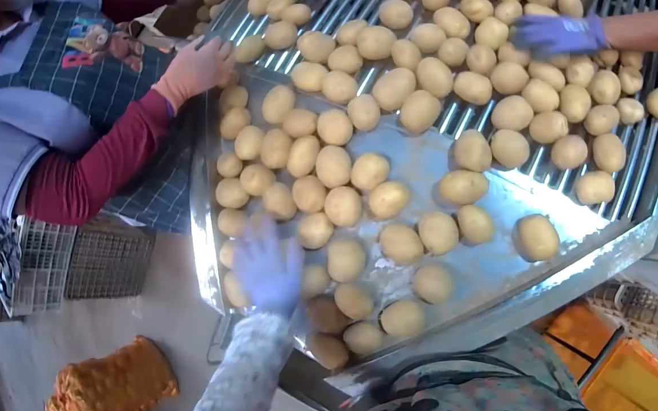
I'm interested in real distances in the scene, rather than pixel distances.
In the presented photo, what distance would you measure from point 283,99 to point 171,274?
50.24 inches

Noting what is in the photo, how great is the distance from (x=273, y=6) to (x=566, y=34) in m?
0.58

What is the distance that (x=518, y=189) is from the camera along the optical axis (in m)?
0.51

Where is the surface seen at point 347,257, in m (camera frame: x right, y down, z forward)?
(0.029, 0.083, 0.557)

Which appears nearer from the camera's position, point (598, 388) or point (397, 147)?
point (397, 147)

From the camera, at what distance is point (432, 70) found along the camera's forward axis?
0.54 metres

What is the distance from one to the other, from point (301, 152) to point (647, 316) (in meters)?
0.99

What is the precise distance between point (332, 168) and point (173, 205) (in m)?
0.31

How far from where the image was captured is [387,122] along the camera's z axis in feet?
1.95

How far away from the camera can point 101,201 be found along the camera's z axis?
44.5 cm

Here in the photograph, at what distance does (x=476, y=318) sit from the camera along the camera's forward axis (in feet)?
1.54

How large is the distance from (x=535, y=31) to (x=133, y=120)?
643mm

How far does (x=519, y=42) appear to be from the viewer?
1.574ft

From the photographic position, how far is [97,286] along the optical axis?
4.336ft

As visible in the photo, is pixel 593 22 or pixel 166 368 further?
pixel 166 368

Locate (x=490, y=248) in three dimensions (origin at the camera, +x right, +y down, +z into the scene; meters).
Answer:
(0.256, 0.067, 0.516)

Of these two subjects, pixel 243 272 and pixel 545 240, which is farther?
pixel 243 272

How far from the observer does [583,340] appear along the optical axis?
896mm

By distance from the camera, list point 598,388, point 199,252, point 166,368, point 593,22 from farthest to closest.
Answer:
point 166,368
point 598,388
point 199,252
point 593,22

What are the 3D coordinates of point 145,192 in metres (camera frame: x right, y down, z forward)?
(-0.339, -0.031, 0.582)

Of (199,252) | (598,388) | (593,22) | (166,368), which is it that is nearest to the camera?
(593,22)

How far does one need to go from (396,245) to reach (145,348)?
156.3cm

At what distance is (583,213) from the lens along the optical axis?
0.47 meters
